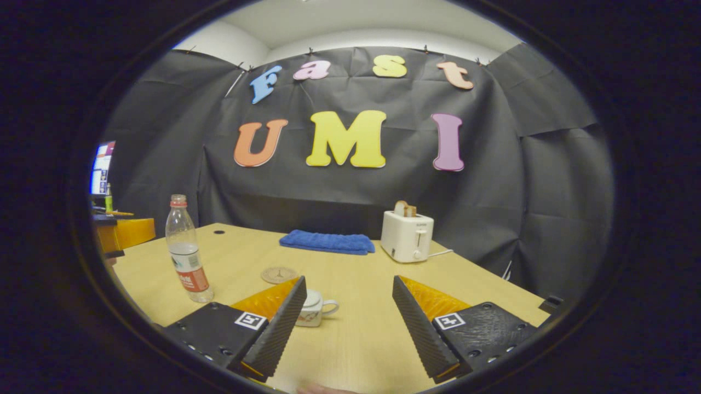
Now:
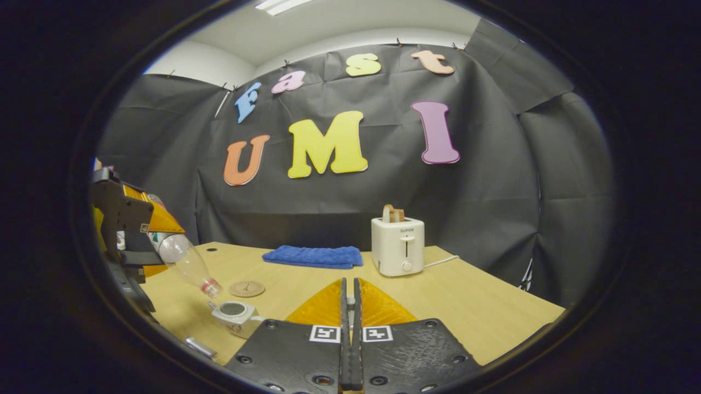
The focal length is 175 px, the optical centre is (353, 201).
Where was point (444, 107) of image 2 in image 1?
[459, 121]
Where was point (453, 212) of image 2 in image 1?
[451, 213]
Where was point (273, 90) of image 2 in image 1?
[294, 75]
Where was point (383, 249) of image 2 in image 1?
[399, 239]
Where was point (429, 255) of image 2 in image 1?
[431, 247]
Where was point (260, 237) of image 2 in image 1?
[268, 221]
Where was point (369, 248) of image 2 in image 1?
[378, 237]
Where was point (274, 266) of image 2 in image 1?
[294, 251]
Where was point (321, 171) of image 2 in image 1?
[340, 162]
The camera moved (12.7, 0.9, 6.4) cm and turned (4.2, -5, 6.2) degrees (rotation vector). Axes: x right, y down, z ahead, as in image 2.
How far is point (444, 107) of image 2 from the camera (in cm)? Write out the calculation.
Match in image 1: (459, 121)
Lens distortion: too large to triangulate
Depth by eye ~ 55.1 cm
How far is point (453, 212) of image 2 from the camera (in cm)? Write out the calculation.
Match in image 1: (451, 213)
Lens distortion: too large to triangulate
Depth by eye ~ 58.6 cm
